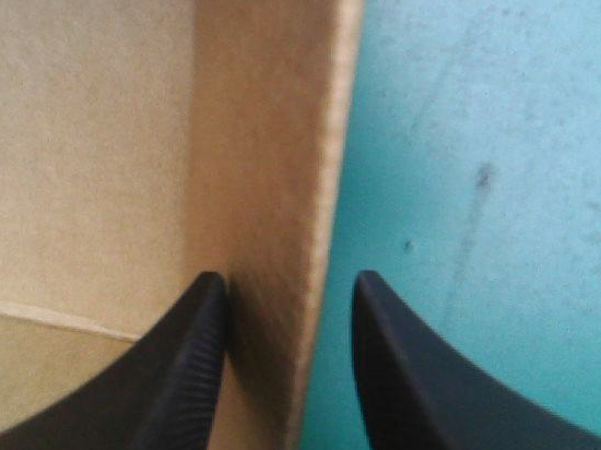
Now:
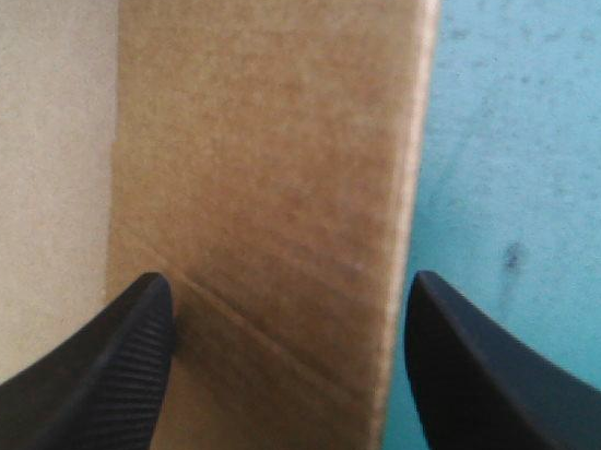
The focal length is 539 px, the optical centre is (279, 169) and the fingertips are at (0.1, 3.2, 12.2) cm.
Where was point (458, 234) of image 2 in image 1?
[436, 154]
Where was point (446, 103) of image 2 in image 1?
[432, 32]
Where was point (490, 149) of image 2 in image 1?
[470, 76]
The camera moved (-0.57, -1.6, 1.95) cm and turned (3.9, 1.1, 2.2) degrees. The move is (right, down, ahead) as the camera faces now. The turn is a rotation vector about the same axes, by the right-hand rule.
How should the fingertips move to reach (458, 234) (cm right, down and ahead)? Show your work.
Same point in image 1: (436, 154)
Lens distortion: small
Corrected for the turn = (436, 154) rotated by (-3.9, -1.1, -2.2) degrees = (425, 185)
Shift in y = 185 - 234 = -49 px
Pixels from centre = 185 - 169 = 16 px
Depth = (focal length × move down - pixels from centre × move ahead) / shift = (539 × (-1.6) - 16 × 1.95) / (-49) = (-862.4 - 31.2) / (-49) = -893.6 / (-49) = 18.2 cm
Right of the camera = (x - centre x) × depth / focal length = (458 - 279) × 18.2 / 539 = 6.0 cm
Down from the camera = (y - centre y) × depth / focal length = (234 - 169) × 18.2 / 539 = 2.2 cm
Offset = (right, down, depth) - fingertips = (6.0, 2.2, 18.2) - (0.1, 3.2, 12.2) = (5.9, -1.0, 6.0) cm
Would the fingertips close on that exact spot? no
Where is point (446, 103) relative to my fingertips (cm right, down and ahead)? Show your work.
Same point in image 1: (432, 32)
Lens distortion: small
Corrected for the turn = (432, 32) rotated by (-3.9, -1.1, -2.2) degrees = (414, 66)
Shift in y = 66 - 103 = -37 px
Pixels from centre = 66 - 169 = -103 px
Depth = (focal length × move down - pixels from centre × move ahead) / shift = (539 × (-1.6) - (-103) × 1.95) / (-37) = (-862.4 - (-200.85)) / (-37) = -661.55 / (-37) = 17.9 cm
Right of the camera = (x - centre x) × depth / focal length = (446 - 279) × 17.9 / 539 = 5.5 cm
Down from the camera = (y - centre y) × depth / focal length = (103 - 169) × 17.9 / 539 = -2.2 cm
Offset = (right, down, depth) - fingertips = (5.5, -2.2, 17.9) - (0.1, 3.2, 12.2) = (5.4, -5.4, 5.7) cm
Would the fingertips close on that exact spot? no
